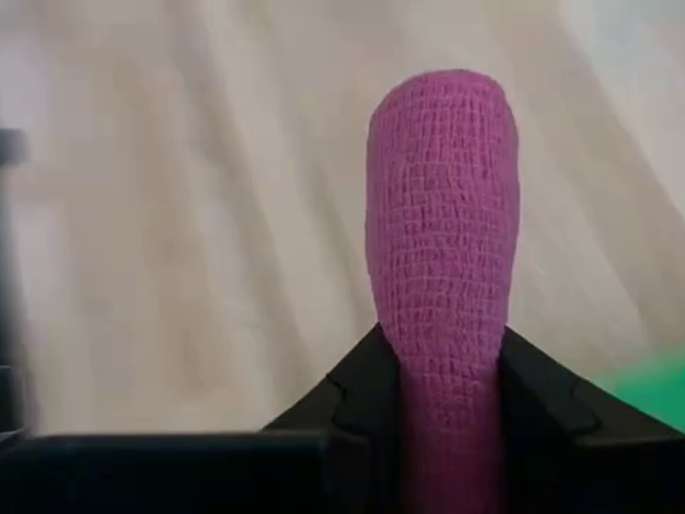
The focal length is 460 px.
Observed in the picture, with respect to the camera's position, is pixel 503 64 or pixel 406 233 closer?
pixel 406 233

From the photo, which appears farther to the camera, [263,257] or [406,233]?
[263,257]

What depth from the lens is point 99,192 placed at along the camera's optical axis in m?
0.302

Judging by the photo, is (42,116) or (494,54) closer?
(494,54)

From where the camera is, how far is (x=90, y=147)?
31.0 centimetres

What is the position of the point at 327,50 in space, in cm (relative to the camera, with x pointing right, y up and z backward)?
(-0.9, 13.1, -29.5)

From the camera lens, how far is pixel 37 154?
0.315 m

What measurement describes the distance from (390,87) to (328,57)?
0.045 metres

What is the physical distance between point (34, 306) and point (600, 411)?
0.319 m

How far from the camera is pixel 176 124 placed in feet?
0.992

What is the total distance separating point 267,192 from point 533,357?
0.737ft

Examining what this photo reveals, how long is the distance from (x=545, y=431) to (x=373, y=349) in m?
0.035

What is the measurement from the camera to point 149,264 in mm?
285

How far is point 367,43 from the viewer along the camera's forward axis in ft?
0.956

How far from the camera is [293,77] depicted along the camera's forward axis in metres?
0.295

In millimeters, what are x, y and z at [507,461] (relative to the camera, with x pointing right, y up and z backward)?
(28, -35, -76)

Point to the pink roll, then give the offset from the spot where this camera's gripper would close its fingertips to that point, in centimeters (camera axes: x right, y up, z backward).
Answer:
(440, 374), offset (-0.5, 0.0, 3.1)

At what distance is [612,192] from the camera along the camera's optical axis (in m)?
0.246
